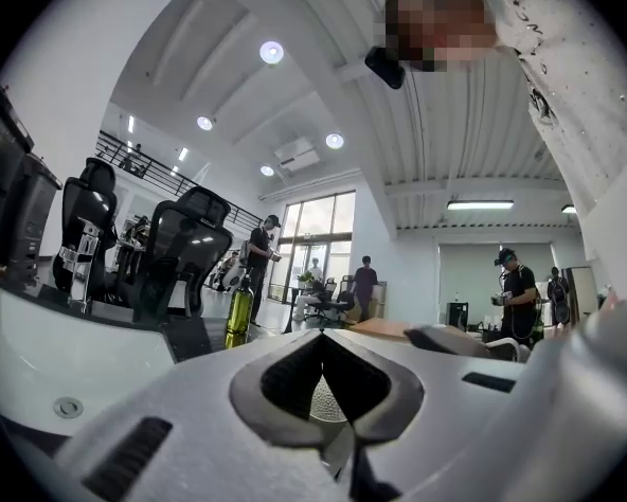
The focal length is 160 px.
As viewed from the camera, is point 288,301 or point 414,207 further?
point 288,301

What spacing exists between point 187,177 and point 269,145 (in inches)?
131.63

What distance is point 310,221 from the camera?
19.188 feet

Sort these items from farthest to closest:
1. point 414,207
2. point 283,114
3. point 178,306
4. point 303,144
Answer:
point 303,144 → point 283,114 → point 414,207 → point 178,306

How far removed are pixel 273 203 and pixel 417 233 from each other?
5814 mm

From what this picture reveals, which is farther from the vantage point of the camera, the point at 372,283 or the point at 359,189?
the point at 359,189

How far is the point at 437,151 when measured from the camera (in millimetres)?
1837

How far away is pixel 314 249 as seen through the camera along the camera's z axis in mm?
5417

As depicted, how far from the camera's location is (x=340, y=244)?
499.0 centimetres

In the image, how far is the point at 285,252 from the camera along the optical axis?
6.047 m

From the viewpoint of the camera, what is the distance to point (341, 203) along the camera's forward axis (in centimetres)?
540.7

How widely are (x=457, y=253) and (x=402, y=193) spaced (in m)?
2.854

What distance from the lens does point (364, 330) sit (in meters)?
1.178

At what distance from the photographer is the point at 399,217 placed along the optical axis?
12.588 feet

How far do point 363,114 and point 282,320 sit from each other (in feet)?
11.730

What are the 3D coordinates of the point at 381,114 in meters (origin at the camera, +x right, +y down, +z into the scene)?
(0.855, -1.752, 1.578)

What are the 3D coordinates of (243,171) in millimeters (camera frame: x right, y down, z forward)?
(-2850, -3217, 5796)

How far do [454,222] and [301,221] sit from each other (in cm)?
506.7

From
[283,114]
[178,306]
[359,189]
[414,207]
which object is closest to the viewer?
[178,306]

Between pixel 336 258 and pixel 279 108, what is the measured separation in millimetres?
4735

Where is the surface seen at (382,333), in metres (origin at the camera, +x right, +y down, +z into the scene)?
(0.545, 0.653, 1.117)

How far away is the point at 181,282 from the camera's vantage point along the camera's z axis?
769 millimetres

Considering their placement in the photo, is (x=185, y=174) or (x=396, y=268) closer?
(x=396, y=268)
